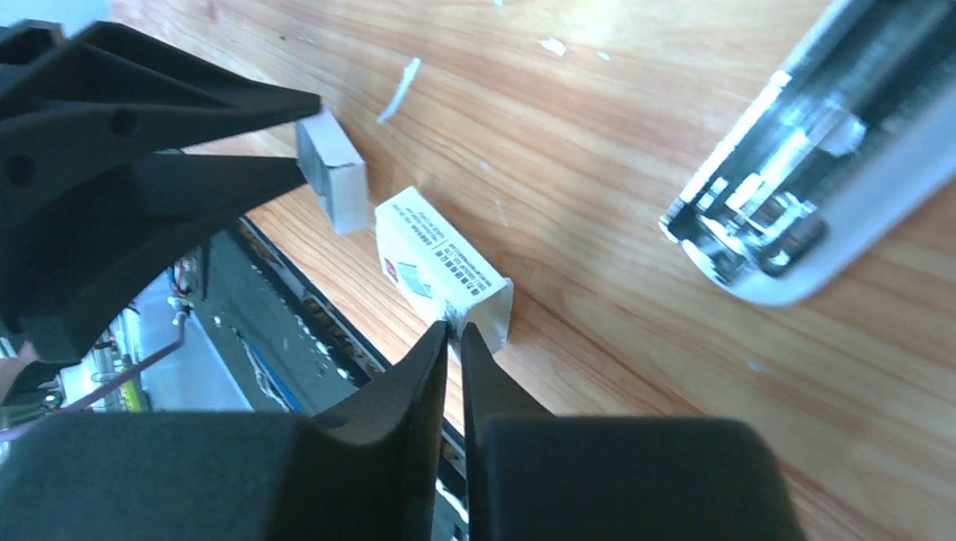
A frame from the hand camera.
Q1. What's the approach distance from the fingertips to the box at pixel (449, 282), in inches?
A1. About 0.2 in.

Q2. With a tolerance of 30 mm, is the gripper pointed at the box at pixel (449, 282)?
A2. Yes.

